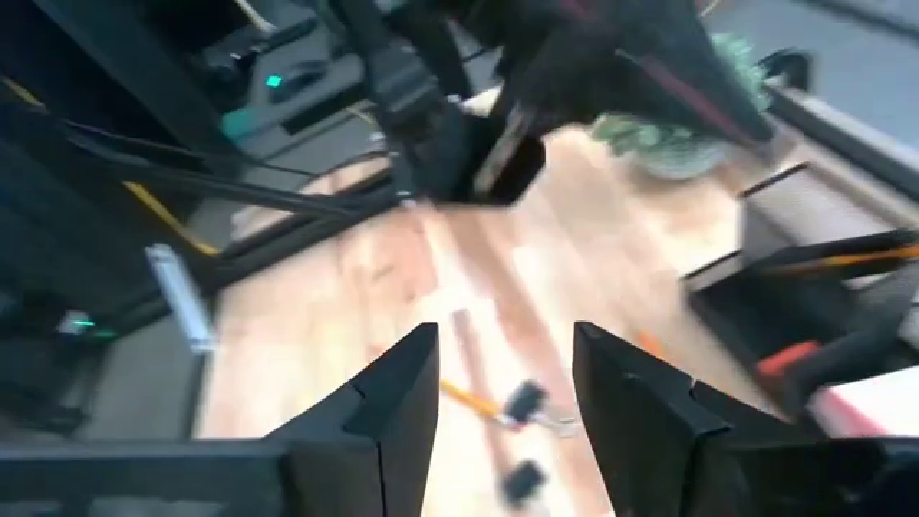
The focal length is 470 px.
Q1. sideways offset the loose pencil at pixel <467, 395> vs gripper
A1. Left 0.5 inches.

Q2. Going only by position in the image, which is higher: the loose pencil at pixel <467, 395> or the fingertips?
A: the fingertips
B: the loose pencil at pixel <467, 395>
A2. A

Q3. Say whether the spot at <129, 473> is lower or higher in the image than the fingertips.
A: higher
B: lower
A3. B

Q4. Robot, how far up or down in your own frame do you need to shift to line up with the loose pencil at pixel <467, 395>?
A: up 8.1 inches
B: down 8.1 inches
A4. B

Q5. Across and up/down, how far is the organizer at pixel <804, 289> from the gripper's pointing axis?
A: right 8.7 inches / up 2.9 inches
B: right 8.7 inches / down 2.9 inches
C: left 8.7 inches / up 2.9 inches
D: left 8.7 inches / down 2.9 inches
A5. B

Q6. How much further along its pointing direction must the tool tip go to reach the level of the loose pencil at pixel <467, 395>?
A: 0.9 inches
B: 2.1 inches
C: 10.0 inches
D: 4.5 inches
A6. C

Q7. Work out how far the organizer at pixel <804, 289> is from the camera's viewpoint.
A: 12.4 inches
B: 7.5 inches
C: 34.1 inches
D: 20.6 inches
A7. A

